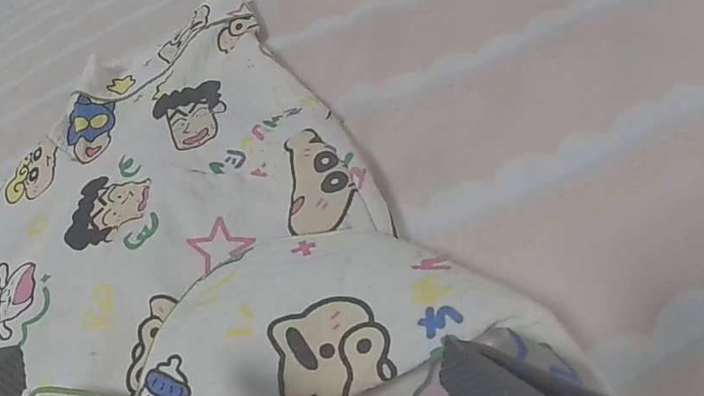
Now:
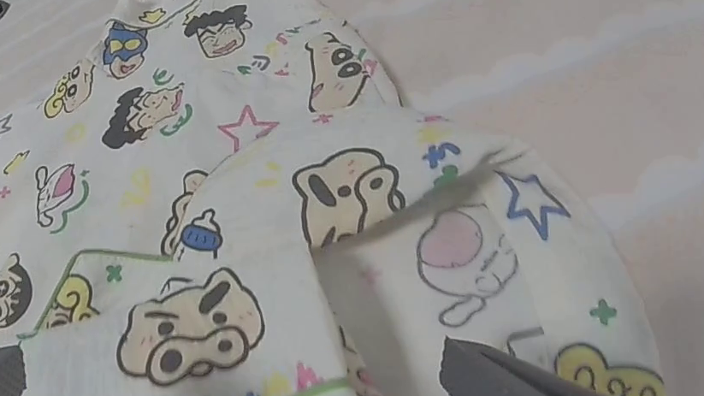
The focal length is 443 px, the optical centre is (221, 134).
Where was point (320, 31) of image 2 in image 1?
[301, 125]
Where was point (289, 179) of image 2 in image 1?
[264, 330]
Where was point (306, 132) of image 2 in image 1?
[284, 267]
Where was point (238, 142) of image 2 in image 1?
[209, 261]
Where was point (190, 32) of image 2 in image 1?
[159, 112]
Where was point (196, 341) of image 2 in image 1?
out of view
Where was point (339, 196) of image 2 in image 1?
[320, 357]
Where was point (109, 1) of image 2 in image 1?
[77, 64]
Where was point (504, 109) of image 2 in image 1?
[512, 230]
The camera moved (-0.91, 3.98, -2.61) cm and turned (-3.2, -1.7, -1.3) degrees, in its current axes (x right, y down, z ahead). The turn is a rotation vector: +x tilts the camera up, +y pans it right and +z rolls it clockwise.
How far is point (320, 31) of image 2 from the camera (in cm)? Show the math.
In image 1: (301, 125)
Lens distortion: small
With the camera's turn undone = (301, 125) rotated by (3.2, 1.7, 1.3) degrees = (315, 102)
Shift in y = 102 - 31 = 71 px
Pixels from centre = 102 - 134 = -32 px
Depth = (focal length * move down - pixels from centre * move ahead) / shift = (443 * 3.98 - (-32) * (-2.61)) / 71 = (1763.14 - 83.52) / 71 = 1679.62 / 71 = 23.7 cm
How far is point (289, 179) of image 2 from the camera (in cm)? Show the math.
In image 1: (264, 330)
Lens distortion: too large to triangulate
Depth: about 16.9 cm
